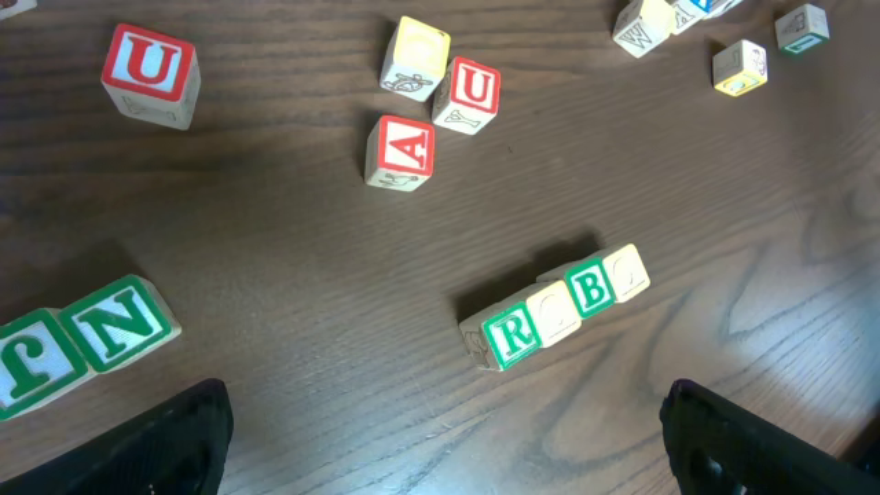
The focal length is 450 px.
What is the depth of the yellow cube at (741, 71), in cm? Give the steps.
Actual size ~ 4.0 cm
Edge pixels: (730, 47), (750, 89)
Size in the image = sqrt((750 - 730)**2 + (89 - 47)**2) = 47 px
Distance = focal length * actual size / size in the image = 450 * 4.0 / 47 = 38.3 cm
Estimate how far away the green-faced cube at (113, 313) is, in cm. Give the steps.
Actual size ~ 3.0 cm
Edge pixels: (100, 290), (139, 356)
Size in the image = sqrt((139 - 100)**2 + (356 - 290)**2) = 77 px
Distance = focal length * actual size / size in the image = 450 * 3.0 / 77 = 17.5 cm
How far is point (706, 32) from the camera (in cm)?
40.2
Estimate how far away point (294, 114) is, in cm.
24.5
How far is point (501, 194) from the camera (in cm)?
28.8
